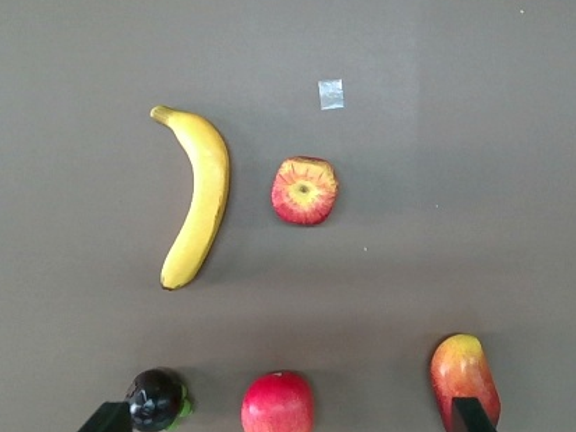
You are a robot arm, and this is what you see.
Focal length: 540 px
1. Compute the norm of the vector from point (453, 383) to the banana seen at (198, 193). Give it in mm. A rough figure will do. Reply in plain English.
Point (453, 383) and the banana seen at (198, 193) are 324 millimetres apart.
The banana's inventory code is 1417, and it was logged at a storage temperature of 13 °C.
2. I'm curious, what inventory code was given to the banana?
The banana's inventory code is 1417.
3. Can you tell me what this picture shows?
Several pieces of produce, including a banana and reddish fruits, are spread out on a plain grey surface, with dark gripper tips visible at the bottom edge.
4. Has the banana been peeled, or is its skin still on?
The banana is unpeeled, with its skin still on.
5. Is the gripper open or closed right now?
It's open.
